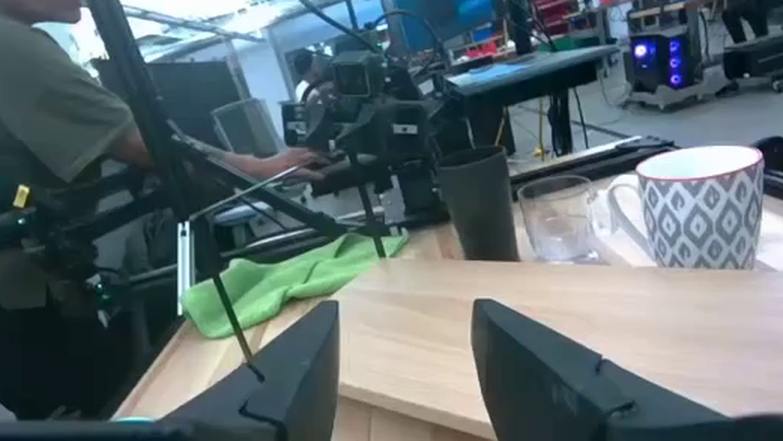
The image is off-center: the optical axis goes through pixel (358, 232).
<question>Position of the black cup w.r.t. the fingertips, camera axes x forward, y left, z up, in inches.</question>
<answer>[15.6, -4.2, 3.3]</answer>
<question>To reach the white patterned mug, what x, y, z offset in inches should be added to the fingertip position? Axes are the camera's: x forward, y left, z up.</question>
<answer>[10.0, -9.7, 2.0]</answer>
